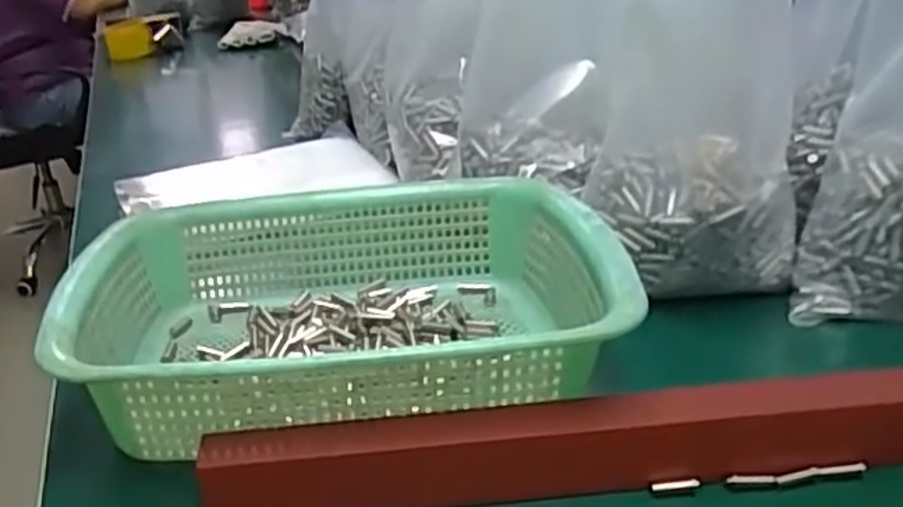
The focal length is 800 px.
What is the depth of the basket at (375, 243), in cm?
46.8
